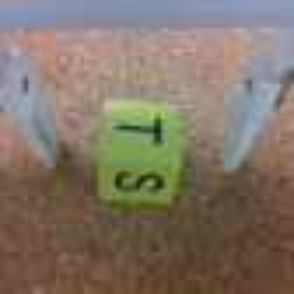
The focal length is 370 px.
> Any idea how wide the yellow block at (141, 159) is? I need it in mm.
The yellow block at (141, 159) has a width of 33 millimetres.
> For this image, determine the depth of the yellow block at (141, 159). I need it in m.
In camera coordinates, the yellow block at (141, 159) has a depth of 0.150 metres.
